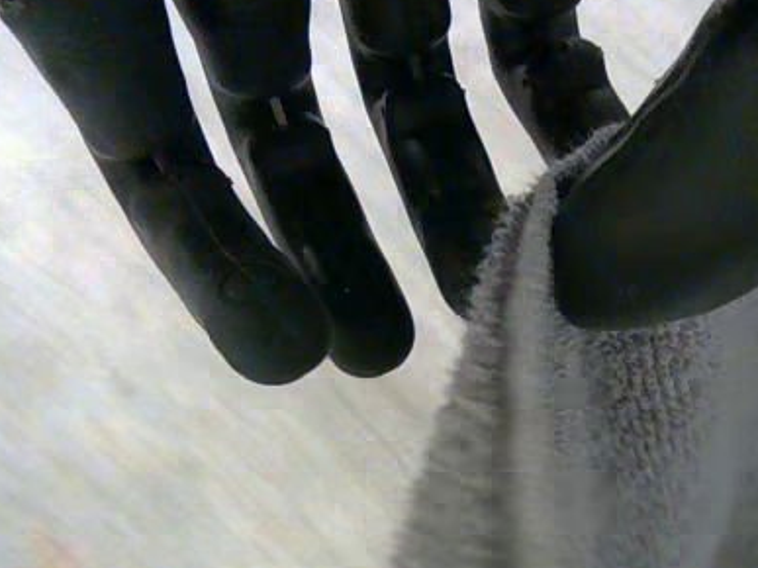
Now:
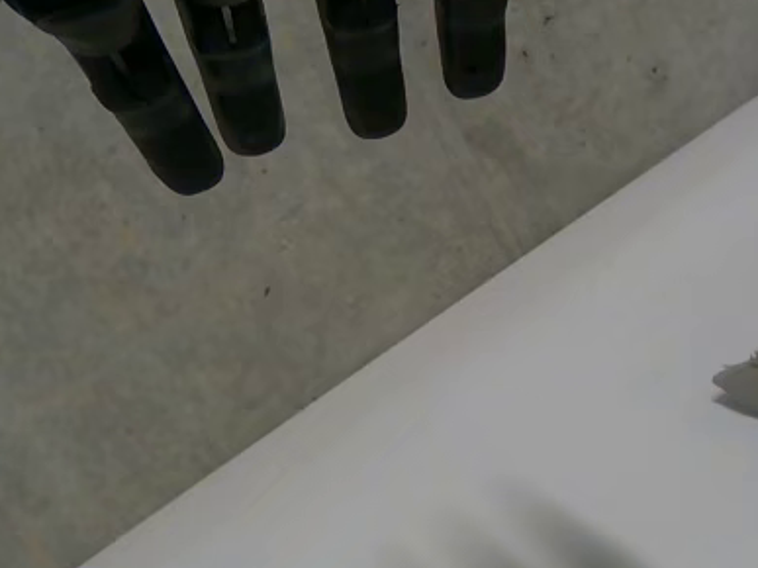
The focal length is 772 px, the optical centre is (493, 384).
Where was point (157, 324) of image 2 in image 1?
out of view
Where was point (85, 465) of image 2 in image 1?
out of view
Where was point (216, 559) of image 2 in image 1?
out of view
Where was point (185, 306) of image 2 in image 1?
out of view
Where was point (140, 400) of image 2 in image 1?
out of view
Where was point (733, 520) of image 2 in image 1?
out of view
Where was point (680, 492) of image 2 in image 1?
out of view
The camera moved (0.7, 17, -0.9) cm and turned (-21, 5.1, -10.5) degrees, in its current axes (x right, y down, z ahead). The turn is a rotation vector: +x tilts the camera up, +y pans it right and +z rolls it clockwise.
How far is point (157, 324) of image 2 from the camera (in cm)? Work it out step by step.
Match in image 1: out of view, so can't triangulate
Estimated depth ≈ 62.0 cm
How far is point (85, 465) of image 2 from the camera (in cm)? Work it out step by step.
Match in image 1: out of view, so can't triangulate
Estimated depth ≈ 61.7 cm
